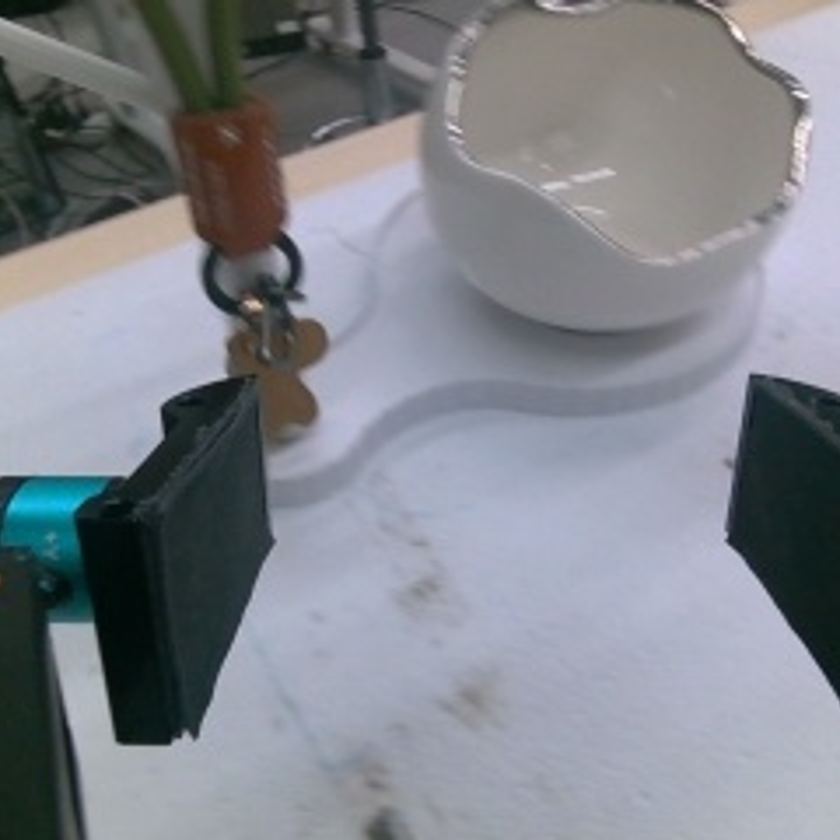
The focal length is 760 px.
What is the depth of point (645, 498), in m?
0.26
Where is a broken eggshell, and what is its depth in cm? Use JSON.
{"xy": [621, 159], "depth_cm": 32.4}
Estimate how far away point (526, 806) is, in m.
0.20
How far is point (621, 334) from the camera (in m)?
0.30
